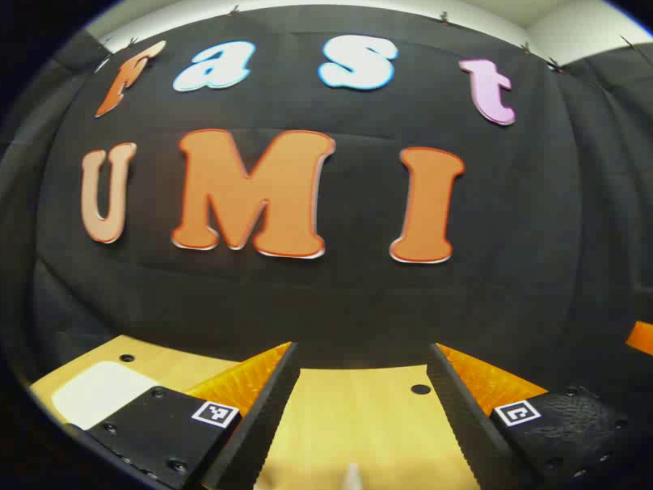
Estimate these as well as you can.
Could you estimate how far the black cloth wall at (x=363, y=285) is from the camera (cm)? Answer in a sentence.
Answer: That's 51.5 centimetres.
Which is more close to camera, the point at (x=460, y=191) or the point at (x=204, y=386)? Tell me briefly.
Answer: The point at (x=204, y=386), by the look of it.
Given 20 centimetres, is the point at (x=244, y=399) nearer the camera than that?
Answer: Yes.
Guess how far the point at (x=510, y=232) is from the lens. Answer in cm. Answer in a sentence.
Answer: The camera is 43.5 centimetres from the point at (x=510, y=232).
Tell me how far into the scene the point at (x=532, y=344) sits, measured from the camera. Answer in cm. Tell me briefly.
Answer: About 42.9 centimetres from the camera.
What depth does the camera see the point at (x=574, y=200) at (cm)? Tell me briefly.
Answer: 38.9 centimetres or so.
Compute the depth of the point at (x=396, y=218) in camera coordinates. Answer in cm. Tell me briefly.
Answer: Depth: 49.0 centimetres.
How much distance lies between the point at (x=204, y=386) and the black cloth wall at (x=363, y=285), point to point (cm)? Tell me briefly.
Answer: 44.3 centimetres or so.
